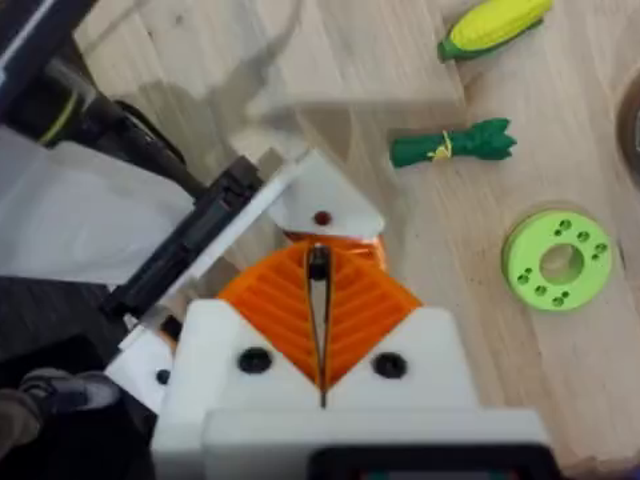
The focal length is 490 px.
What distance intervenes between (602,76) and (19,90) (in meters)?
0.430

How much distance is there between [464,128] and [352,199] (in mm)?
211

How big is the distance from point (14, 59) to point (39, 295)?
152.5cm

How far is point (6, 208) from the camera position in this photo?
0.161 metres

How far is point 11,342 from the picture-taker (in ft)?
4.790

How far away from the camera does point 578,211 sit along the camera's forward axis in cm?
43.1

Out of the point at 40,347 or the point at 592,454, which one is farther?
the point at 40,347

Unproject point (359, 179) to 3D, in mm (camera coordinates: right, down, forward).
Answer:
(34, -53, 426)

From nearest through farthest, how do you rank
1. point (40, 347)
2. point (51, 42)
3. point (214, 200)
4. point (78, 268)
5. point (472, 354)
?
point (51, 42) → point (78, 268) → point (214, 200) → point (472, 354) → point (40, 347)

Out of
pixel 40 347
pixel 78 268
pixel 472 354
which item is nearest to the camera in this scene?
pixel 78 268

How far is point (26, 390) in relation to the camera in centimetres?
138.0

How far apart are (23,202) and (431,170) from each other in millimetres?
329

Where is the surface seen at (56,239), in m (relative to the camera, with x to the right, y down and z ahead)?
(-0.102, 0.000, 0.187)

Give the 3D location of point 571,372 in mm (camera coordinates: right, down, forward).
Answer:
(238, 126, 469)

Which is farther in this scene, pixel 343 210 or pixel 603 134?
pixel 603 134

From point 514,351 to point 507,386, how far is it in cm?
3.6

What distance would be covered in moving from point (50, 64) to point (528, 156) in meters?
0.383

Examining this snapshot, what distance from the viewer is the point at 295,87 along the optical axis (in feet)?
1.337

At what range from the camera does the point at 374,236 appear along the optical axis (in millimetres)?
253

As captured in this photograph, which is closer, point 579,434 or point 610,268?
point 610,268

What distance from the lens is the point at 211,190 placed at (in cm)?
23.4

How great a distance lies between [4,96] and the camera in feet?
0.387

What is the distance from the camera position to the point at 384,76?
40.5 centimetres
